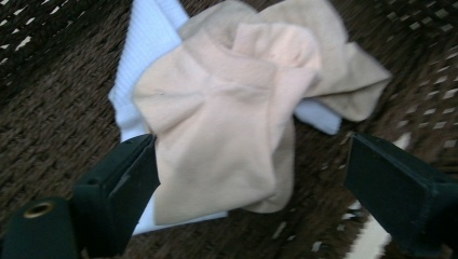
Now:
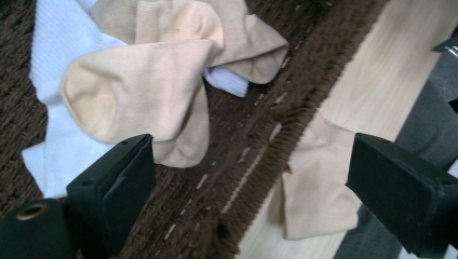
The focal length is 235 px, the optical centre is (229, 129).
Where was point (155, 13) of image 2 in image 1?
[253, 36]
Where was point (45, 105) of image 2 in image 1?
[120, 128]
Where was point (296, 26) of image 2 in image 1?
[390, 58]
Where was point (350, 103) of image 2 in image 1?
hidden
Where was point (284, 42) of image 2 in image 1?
[388, 75]
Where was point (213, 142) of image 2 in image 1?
[297, 185]
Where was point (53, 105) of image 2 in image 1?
[129, 129]
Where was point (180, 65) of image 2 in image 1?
[277, 95]
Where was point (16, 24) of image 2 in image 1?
[102, 42]
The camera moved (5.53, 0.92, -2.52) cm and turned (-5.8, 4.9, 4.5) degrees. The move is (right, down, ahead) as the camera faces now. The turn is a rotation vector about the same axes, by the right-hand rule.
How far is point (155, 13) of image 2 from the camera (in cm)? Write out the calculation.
Same point in image 1: (253, 36)
Lens distortion: small
With the camera's turn undone = (253, 36) rotated by (5.8, -4.9, -4.5) degrees = (225, 7)
Shift in x = 225 - 155 = 70 px
Pixels from centre = 225 - 229 = -4 px
Depth = (focal length * move right - pixels from centre * move ahead) / shift = (235 * 5.53 - (-4) * (-2.52)) / 70 = (1299.55 - 10.08) / 70 = 1289.47 / 70 = 18.4 cm
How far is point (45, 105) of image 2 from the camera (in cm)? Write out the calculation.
Same point in image 1: (120, 128)
Lens distortion: small
With the camera's turn undone = (120, 128) rotated by (5.8, -4.9, -4.5) degrees = (93, 113)
Shift in x = 93 - 45 = 48 px
Pixels from centre = 93 - 229 = -136 px
Depth = (focal length * move right - pixels from centre * move ahead) / shift = (235 * 5.53 - (-136) * (-2.52)) / 48 = (1299.55 - 342.72) / 48 = 956.83 / 48 = 19.9 cm
